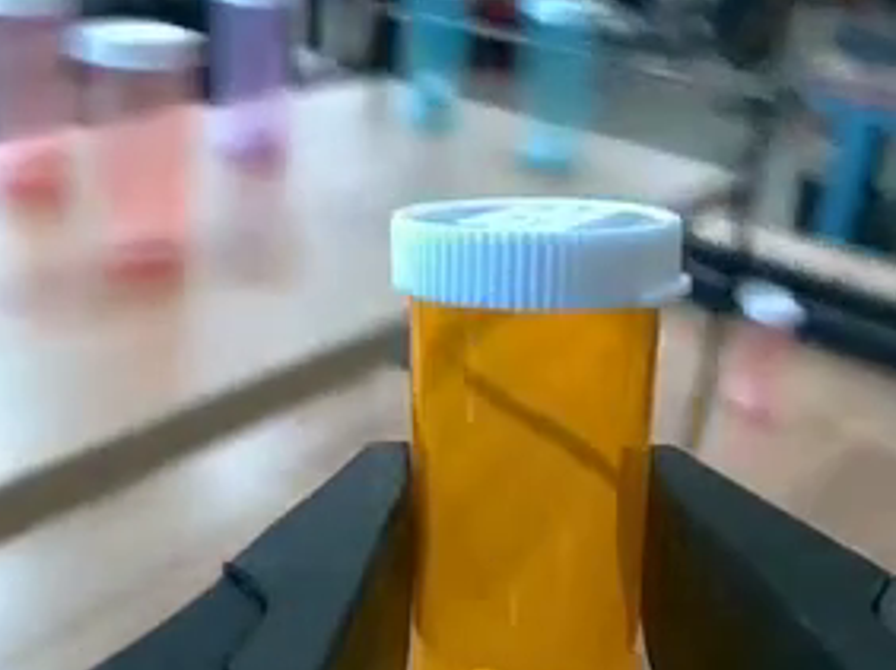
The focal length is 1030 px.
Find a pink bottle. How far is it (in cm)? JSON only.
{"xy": [138, 55], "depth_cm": 24.8}
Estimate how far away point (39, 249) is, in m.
0.285
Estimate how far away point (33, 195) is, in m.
0.319
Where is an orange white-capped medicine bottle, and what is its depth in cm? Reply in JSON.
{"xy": [541, 281], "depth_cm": 8.7}
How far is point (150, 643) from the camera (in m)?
0.064
